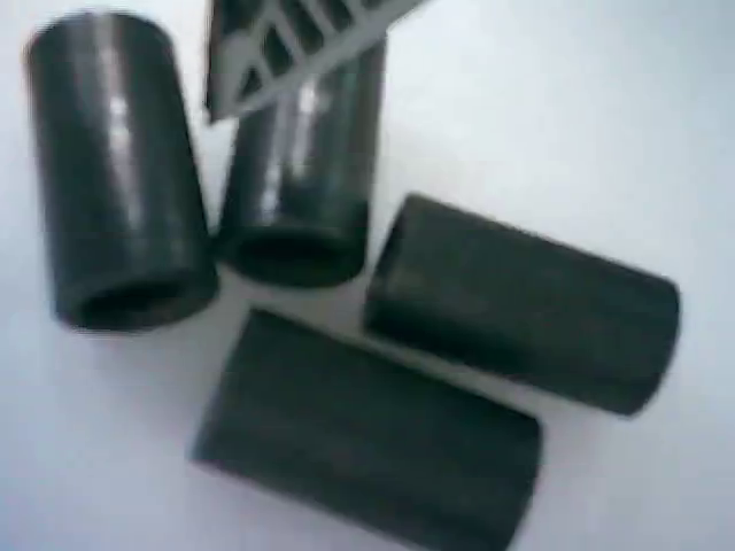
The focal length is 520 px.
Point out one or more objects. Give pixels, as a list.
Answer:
- sleeves (516, 303)

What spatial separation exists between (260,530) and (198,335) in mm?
89

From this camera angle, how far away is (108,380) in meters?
0.188

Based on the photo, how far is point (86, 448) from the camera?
0.198 metres

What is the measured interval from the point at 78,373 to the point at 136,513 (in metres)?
0.065

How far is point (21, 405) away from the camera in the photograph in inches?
7.57

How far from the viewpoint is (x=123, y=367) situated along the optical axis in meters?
0.186

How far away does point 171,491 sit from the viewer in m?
0.205

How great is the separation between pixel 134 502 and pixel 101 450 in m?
0.027

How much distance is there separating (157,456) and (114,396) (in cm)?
2.9

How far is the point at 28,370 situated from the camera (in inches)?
7.35

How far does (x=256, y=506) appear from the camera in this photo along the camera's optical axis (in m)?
0.208

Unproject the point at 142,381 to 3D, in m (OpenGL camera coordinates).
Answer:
(-0.078, -0.041, -0.187)

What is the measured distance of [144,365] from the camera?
0.185 m

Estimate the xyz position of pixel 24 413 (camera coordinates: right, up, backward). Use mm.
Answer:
(-124, -54, -194)
